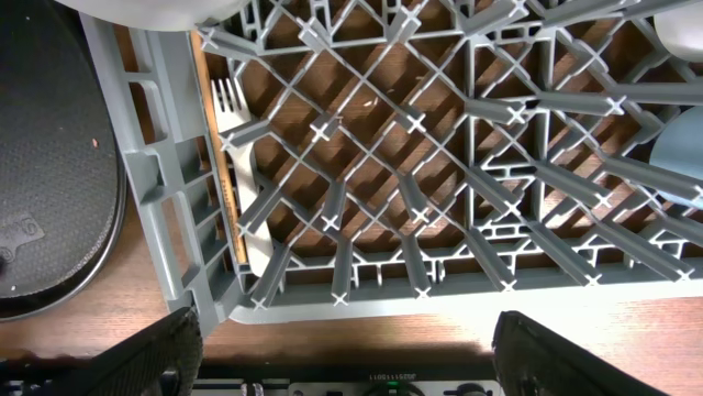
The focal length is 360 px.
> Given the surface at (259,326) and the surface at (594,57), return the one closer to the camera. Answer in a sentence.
In the comparison between the surface at (259,326) and the surface at (594,57), the closer to the camera is the surface at (594,57).
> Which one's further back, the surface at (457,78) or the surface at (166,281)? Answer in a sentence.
Given the surface at (457,78) and the surface at (166,281), the farther one from the lens is the surface at (457,78).
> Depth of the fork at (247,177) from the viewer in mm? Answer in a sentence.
The fork at (247,177) sits 275 mm from the camera.
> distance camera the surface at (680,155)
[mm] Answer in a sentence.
From where the picture was taken, the surface at (680,155) is about 236 mm away.
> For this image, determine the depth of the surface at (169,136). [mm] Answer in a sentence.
The surface at (169,136) has a depth from the camera of 231 mm.
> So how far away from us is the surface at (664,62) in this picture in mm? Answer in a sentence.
From the lens, the surface at (664,62) is about 243 mm away.
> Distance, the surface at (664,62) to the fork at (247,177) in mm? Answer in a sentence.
The surface at (664,62) and the fork at (247,177) are 306 mm apart.
